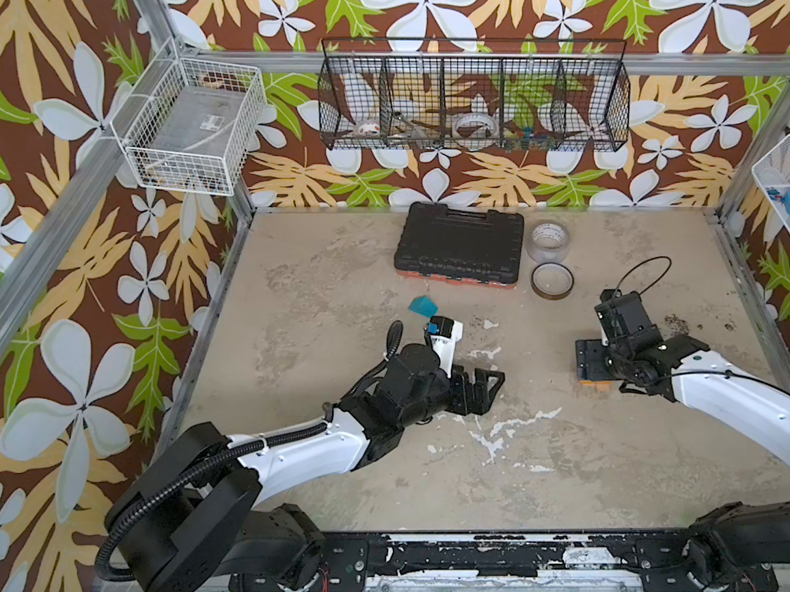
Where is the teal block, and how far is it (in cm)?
(421, 305), 103.1 cm
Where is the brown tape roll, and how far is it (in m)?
(551, 280), 1.093 m
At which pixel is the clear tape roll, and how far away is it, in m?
(549, 241), 1.164 m
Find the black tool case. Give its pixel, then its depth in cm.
(479, 248), 108.7 cm
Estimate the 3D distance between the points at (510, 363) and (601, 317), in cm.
28.7
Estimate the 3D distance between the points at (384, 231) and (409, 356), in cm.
57.0
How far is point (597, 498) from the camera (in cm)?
82.2
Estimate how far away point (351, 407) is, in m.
0.65
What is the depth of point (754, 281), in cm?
115.8
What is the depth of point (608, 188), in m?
1.21
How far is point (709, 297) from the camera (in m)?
1.08
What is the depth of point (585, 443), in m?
0.88
